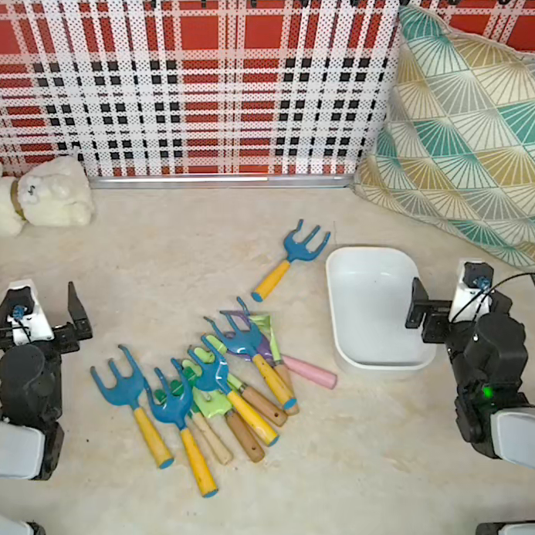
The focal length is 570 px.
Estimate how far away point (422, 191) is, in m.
1.066
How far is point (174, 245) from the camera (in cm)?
113.4
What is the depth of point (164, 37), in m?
1.026
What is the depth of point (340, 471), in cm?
85.6
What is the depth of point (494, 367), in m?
0.677
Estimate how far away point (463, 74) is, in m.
0.922
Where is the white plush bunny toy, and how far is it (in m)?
(53, 191), 1.069 m
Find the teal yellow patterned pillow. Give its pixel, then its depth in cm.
(475, 137), 94.0 cm
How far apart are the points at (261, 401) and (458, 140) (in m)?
0.547
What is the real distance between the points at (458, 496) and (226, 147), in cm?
78.5
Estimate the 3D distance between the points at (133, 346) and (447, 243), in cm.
64.0
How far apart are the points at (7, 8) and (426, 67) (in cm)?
71.9
